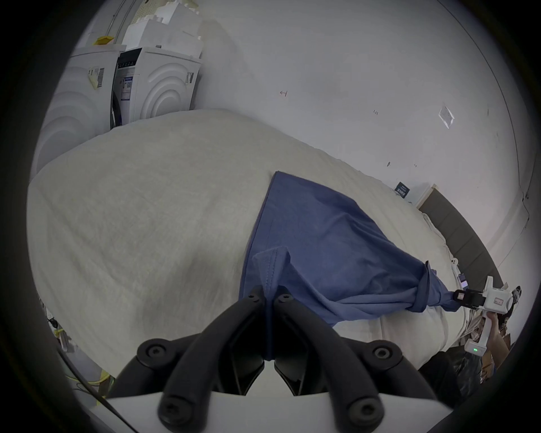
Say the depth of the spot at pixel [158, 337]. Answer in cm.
around 10 cm
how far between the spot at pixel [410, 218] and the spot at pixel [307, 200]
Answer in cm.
around 87 cm
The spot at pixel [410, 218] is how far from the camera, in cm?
around 74 cm
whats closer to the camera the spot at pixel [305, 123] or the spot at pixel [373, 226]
the spot at pixel [373, 226]
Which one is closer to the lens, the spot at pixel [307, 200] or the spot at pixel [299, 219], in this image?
the spot at pixel [299, 219]
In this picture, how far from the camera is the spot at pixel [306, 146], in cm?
around 88 cm
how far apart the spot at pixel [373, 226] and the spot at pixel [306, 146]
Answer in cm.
around 68 cm
